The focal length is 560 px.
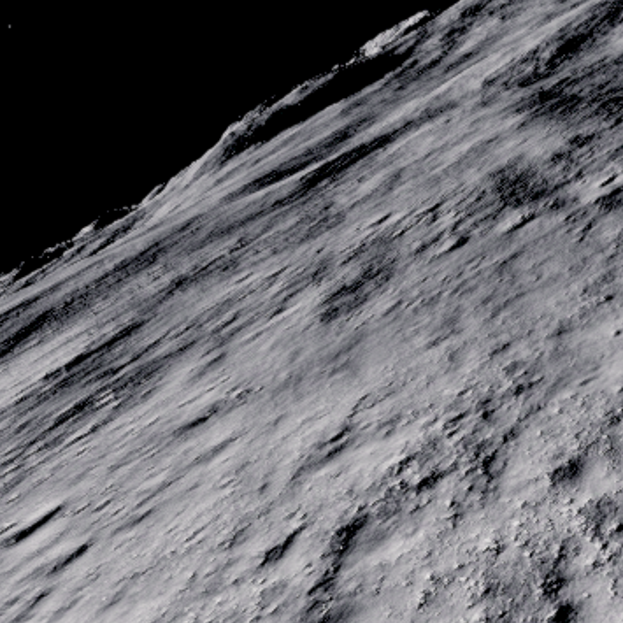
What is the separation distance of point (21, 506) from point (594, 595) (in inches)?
574

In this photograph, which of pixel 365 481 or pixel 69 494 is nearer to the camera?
pixel 365 481

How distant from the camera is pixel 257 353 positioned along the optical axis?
18.3m

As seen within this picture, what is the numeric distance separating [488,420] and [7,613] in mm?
9221

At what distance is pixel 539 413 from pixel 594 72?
1331 inches

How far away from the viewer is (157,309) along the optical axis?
3302 centimetres

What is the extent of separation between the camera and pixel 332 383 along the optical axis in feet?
44.4

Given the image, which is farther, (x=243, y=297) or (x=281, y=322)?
(x=243, y=297)

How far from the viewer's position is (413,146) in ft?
135

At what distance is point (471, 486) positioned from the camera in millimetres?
7847

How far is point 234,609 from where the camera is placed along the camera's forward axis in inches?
292

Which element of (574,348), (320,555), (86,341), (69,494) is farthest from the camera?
(86,341)

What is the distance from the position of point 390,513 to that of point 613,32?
50.2 m

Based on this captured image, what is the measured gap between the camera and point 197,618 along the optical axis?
297 inches

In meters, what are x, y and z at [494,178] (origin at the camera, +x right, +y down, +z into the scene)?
(7.67, -5.66, 24.59)

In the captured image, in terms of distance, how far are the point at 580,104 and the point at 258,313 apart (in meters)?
19.9

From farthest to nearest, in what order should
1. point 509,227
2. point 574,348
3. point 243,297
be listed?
1. point 243,297
2. point 509,227
3. point 574,348

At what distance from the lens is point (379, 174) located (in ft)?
123

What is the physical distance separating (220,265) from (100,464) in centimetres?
2185

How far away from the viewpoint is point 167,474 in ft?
41.6

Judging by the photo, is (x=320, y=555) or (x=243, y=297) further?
(x=243, y=297)

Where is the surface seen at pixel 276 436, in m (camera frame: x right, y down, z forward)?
(-0.80, 2.70, 12.09)

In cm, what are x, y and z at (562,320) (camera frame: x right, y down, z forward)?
(488, 18, 1141)
